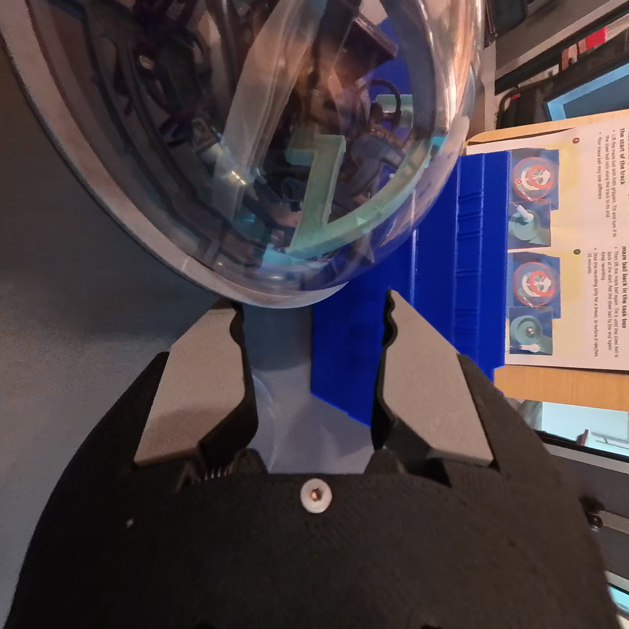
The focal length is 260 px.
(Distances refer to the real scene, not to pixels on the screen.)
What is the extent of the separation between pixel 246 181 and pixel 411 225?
69mm

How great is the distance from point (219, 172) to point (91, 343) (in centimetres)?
12.5

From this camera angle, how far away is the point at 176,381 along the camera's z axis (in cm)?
7.8

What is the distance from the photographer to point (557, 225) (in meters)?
0.316

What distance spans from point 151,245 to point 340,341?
0.151 m

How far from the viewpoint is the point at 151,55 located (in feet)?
0.208

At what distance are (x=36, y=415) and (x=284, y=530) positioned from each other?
15.3 centimetres

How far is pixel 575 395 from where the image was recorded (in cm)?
30.8

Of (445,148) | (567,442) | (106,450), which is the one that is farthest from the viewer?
(567,442)

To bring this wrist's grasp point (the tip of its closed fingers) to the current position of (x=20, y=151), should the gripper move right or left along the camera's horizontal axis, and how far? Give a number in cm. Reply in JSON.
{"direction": "left", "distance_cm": 13.6}

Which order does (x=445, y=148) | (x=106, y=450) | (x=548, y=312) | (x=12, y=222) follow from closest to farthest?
(x=106, y=450) → (x=445, y=148) → (x=12, y=222) → (x=548, y=312)

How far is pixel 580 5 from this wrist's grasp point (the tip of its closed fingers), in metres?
0.938

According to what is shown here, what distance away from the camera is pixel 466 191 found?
1.068 feet

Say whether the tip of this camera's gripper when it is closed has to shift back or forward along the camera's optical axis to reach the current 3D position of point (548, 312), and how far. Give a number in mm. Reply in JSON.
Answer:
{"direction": "forward", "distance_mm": 165}

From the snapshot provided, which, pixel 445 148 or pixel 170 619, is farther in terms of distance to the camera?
pixel 445 148

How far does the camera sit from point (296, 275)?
10.1 centimetres

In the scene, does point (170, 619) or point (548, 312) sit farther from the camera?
point (548, 312)

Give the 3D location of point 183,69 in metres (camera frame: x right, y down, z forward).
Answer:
(-0.032, -0.060, 0.064)

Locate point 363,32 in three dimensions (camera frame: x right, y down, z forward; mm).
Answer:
(13, -74, 69)

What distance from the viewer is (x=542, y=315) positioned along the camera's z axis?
0.320 m

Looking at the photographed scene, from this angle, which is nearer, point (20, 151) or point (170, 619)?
point (170, 619)

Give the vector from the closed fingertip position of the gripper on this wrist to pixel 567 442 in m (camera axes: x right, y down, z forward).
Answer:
(0.567, 0.301, 0.438)

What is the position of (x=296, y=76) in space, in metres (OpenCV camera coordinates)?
(-0.004, -0.061, 0.067)

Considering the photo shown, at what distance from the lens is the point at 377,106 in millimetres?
78

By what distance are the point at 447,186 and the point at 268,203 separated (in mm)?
344

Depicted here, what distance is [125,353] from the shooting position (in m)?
0.150

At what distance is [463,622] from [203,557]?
3.9 centimetres
